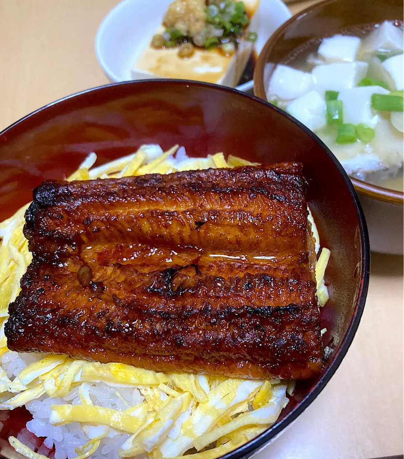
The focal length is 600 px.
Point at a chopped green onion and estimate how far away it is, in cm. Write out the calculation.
Pixel: (387, 103)
Endpoints: (370, 101), (403, 104)
Apparent size = √((403 - 370)² + (104 - 101)²) = 33 px
Actual size ≈ 1.6 cm
Distance = focal length × actual size / apparent size = 600 × 1.6 / 33 = 29.1 cm
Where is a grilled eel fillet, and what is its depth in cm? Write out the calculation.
Pixel: (175, 273)
Endpoints: (28, 269), (312, 276)
Apparent size = √((312 - 28)² + (276 - 269)²) = 284 px
Actual size ≈ 10.6 cm
Distance = focal length × actual size / apparent size = 600 × 10.6 / 284 = 22.4 cm
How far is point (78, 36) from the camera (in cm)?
38.7
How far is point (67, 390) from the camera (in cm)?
22.5
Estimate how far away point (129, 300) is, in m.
0.220
